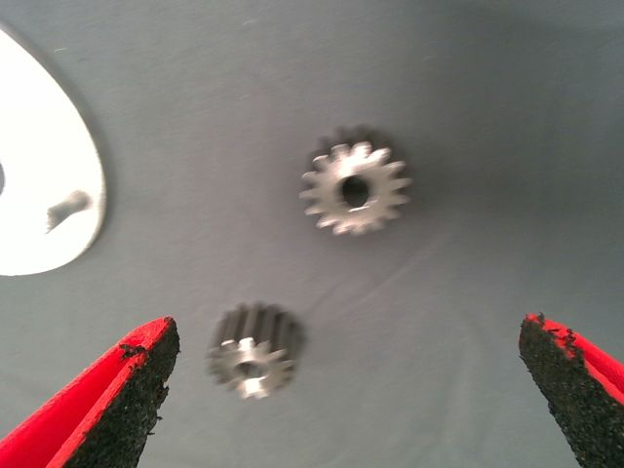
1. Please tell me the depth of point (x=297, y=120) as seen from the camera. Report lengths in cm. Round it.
roughly 16 cm
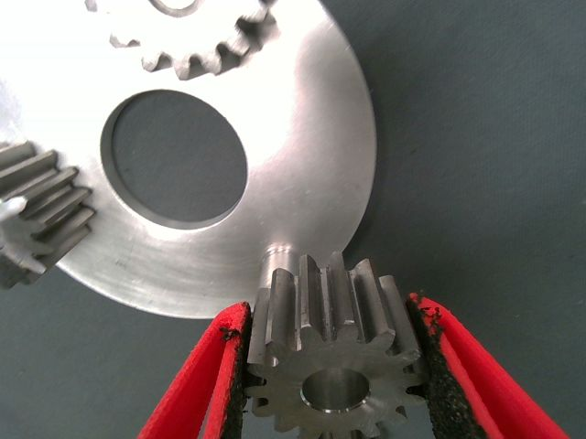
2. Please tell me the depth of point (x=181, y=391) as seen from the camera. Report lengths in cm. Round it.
roughly 6 cm
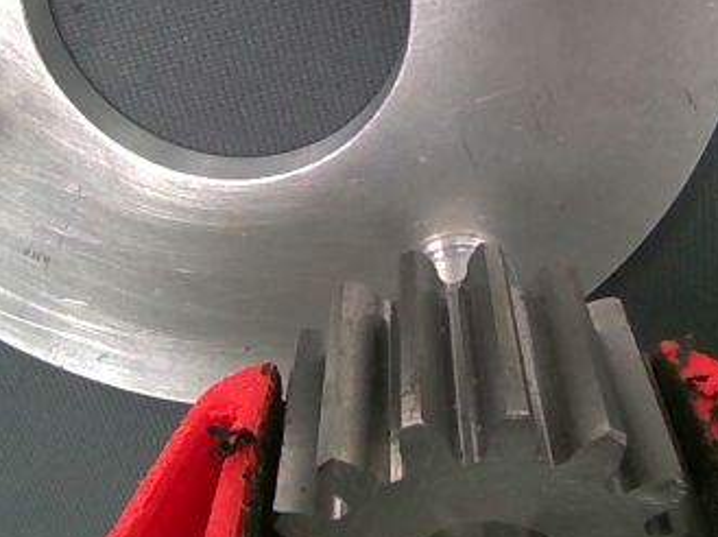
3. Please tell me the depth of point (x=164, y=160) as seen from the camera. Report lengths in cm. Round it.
roughly 12 cm
